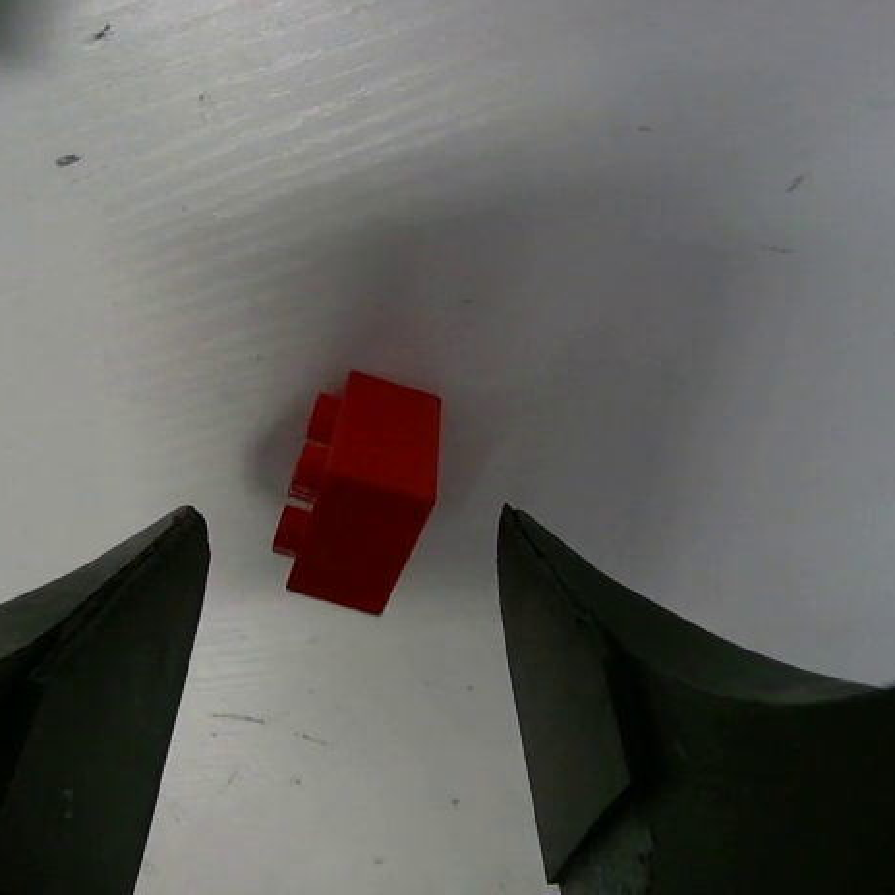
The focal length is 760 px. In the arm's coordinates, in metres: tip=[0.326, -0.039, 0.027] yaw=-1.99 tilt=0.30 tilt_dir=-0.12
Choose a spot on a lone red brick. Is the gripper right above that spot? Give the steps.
Lone red brick: pixel (368, 491)
Going straight down, the gripper lands at: (351, 526)
Error right in the image ≈ 0.005 m
Error up in the image ≈ 0.019 m
Image right, in the arm's axes = (cos(yaw), sin(yaw)) = (cos(-1.99), sin(-1.99)) = (-0.407, -0.913)
Image up, in the arm's axes = (-sin(yaw), cos(yaw)) = (0.913, -0.407)
Move = error right * image right + error up * image up = 0.005 * (-0.407, -0.913) + 0.019 * (0.913, -0.407) = (0.015, -0.012) m
Goal = tip + move = (0.326, -0.039) + (0.015, -0.012) = (0.341, -0.051) m
Distance to move = sqrt(0.015^2 + (-0.012)^2) = 0.019 m
Lined up (within 0.02 m)? 0.019 < 0.02, so yes
